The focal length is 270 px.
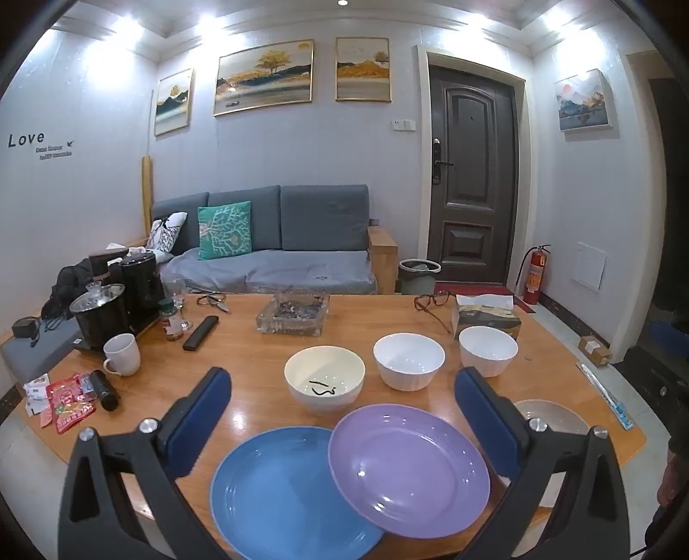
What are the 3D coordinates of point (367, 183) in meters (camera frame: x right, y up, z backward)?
(0.164, 0.766, -1.755)

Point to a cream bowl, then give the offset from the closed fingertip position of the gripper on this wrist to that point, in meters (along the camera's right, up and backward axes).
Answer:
(324, 379), offset (-0.032, -0.110, -0.287)

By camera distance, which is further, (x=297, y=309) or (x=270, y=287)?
(x=270, y=287)

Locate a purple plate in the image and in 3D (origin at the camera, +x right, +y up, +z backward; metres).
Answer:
[409, 470], at (0.079, -0.215, -0.258)

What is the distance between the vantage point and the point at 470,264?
7.063 feet

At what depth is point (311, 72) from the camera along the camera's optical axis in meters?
1.426

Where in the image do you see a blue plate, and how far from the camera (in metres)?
[276,496], 0.225 metres

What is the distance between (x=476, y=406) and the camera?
3.33 inches

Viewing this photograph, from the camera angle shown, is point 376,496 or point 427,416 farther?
point 427,416

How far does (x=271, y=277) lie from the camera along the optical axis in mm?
1295

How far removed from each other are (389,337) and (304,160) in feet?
5.391

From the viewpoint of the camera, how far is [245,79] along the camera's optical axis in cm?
143.3

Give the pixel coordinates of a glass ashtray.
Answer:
[293,317]

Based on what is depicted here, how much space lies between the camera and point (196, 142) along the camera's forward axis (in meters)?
1.630

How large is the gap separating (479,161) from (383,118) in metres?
0.913

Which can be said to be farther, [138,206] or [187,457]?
[138,206]

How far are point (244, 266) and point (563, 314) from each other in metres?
2.299

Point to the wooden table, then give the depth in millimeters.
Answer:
(241, 388), 404 millimeters

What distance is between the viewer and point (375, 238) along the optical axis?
1.367 meters

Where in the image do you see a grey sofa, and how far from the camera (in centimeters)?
(280,250), 177.4 centimeters

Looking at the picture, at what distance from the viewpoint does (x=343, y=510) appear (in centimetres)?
21.1

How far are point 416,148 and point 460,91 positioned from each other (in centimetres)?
81.4

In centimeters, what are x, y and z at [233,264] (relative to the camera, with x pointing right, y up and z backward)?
(-65.7, 16.3, -147.2)
